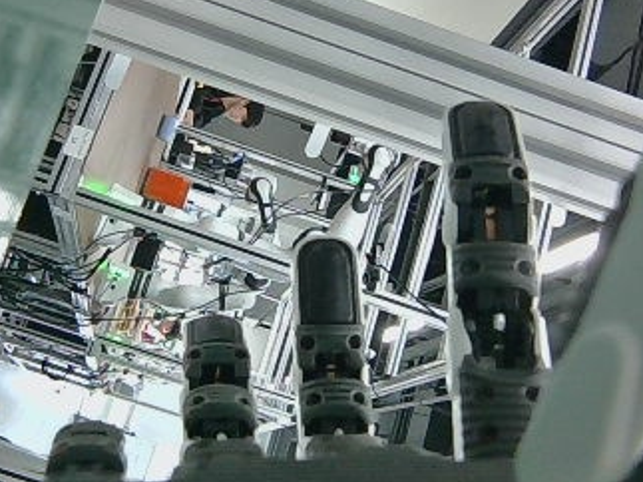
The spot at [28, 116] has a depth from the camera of 19 cm.
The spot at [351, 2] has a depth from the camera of 46 cm.
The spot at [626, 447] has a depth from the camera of 7 cm.
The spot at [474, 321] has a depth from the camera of 19 cm.
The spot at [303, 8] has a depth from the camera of 45 cm.
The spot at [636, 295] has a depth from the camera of 7 cm.
